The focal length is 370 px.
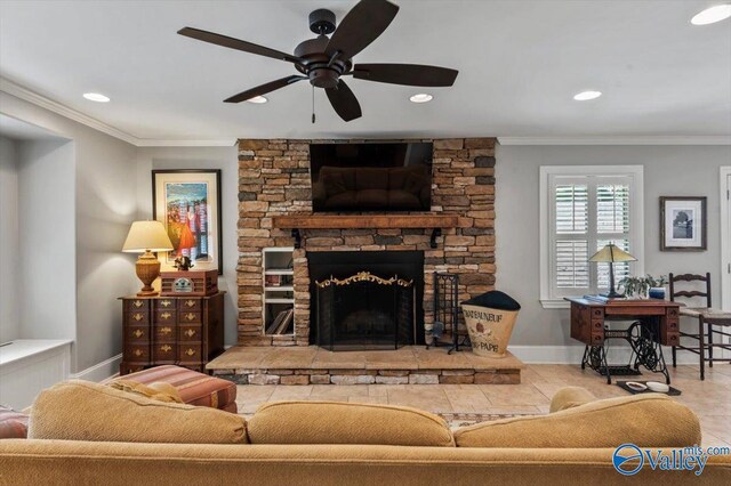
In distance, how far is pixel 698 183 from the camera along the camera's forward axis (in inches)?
160

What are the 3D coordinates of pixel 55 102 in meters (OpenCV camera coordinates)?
(-2.50, -1.14, 2.99)

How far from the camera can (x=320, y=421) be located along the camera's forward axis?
1.05 m

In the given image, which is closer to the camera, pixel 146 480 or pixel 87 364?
pixel 146 480

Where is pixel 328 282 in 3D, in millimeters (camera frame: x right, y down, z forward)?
(-394, 418, 3932)

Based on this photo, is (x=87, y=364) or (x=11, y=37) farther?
(x=87, y=364)

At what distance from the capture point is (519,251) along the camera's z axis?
413 cm

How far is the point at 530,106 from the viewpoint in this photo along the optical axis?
316 centimetres

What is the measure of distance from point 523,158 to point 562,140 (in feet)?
1.45

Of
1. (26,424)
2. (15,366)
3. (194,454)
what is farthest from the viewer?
(15,366)

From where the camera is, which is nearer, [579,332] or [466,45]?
[466,45]

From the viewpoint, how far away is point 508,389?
3332mm

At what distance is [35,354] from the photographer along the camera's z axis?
115 inches

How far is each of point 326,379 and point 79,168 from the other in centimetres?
294

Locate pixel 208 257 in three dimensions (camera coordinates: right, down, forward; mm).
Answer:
(-1756, 160, 4141)

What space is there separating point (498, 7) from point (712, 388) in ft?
12.6

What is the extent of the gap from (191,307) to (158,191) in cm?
143

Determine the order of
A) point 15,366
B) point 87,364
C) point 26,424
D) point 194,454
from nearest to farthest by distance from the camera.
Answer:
point 194,454
point 26,424
point 15,366
point 87,364

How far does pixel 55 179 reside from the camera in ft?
10.7

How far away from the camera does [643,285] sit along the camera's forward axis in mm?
3639

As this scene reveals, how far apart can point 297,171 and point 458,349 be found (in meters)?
2.58

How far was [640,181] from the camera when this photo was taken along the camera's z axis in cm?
406

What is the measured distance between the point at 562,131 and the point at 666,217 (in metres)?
1.53
